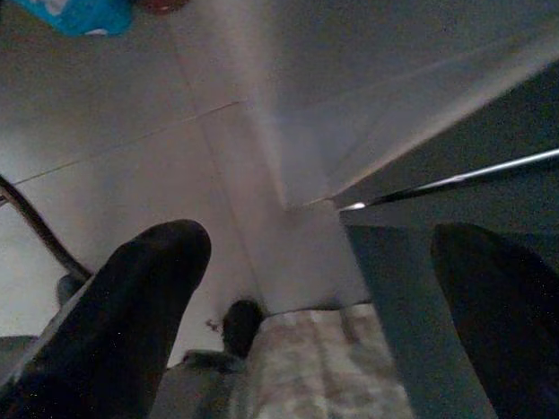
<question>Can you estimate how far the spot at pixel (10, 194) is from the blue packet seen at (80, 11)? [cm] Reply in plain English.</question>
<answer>Close to 29.9 centimetres.</answer>
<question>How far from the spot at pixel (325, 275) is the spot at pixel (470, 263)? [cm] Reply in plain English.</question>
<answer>Just about 58.6 centimetres.</answer>
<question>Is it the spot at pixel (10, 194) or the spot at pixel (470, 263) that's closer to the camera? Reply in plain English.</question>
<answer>The closer one is the spot at pixel (470, 263).</answer>
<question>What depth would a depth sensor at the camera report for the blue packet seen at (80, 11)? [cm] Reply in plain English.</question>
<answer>About 56.2 centimetres from the camera.</answer>
